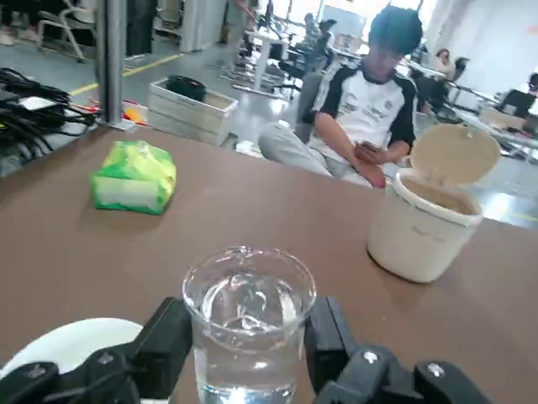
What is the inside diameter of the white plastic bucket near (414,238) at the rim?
0.12 meters
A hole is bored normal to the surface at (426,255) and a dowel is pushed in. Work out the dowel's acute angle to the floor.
4 degrees
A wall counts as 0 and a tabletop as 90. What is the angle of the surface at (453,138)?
25 degrees
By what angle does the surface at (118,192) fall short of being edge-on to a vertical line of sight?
2 degrees
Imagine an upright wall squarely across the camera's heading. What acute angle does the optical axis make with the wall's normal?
31 degrees
